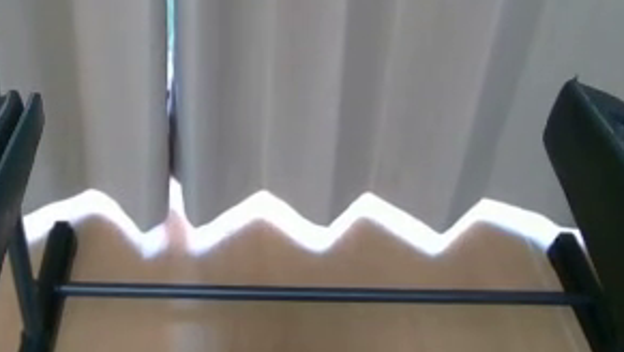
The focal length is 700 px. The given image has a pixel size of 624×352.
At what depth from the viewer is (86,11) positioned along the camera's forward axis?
0.872m

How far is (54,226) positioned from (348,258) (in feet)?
1.467

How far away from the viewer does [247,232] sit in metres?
1.099

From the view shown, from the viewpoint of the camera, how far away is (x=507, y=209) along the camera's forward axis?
115.3 cm

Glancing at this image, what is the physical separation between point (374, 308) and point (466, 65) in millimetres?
354

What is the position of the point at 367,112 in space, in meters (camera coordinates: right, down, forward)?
(0.077, -0.092, 1.005)

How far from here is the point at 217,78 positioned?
3.031 ft

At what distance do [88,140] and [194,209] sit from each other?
187 millimetres

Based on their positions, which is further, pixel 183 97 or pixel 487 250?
pixel 487 250

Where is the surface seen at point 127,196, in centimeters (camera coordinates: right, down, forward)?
(-27.8, 2.9, 104.1)

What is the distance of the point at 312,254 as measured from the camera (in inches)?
42.64

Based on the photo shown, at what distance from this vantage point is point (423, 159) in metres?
1.040

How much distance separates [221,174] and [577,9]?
0.530 meters

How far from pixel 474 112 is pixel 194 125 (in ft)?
1.236

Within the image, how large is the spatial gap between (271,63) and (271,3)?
88mm

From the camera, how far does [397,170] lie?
107.6 cm

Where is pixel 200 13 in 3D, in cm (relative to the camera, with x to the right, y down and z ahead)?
(-13.7, -20.0, 84.2)

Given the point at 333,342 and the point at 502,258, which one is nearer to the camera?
the point at 333,342

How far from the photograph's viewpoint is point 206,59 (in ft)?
2.927

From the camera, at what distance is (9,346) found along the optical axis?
35.44 inches
